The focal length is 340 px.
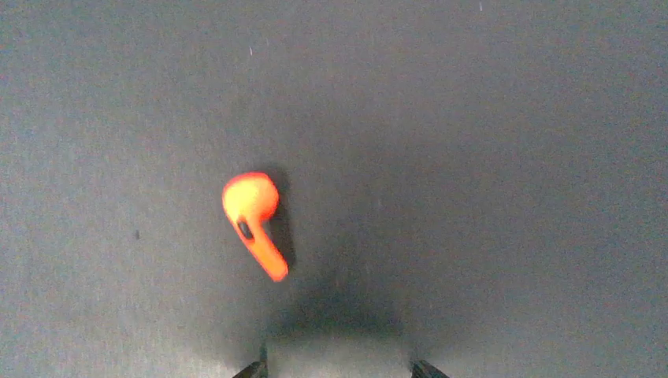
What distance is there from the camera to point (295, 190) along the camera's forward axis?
0.111 metres

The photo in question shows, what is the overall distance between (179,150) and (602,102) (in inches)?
5.70

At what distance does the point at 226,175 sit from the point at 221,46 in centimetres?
4.2

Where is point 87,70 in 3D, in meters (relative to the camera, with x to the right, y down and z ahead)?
(-0.078, -0.038, 0.108)

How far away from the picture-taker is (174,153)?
0.359 feet

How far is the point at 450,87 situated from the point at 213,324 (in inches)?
4.36

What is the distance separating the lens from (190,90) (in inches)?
4.34

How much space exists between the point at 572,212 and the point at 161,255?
13.8cm

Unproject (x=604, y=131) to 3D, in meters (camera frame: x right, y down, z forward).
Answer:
(0.096, -0.020, 0.118)

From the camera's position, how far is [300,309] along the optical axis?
111mm

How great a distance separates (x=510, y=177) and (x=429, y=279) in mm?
44

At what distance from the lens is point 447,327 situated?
0.113m

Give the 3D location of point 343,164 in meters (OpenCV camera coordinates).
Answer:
(0.004, -0.009, 0.112)

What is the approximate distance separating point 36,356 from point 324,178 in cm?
10.6

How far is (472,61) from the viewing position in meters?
0.116

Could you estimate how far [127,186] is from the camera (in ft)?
0.355

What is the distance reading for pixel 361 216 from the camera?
0.112 meters

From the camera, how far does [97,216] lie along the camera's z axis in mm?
108
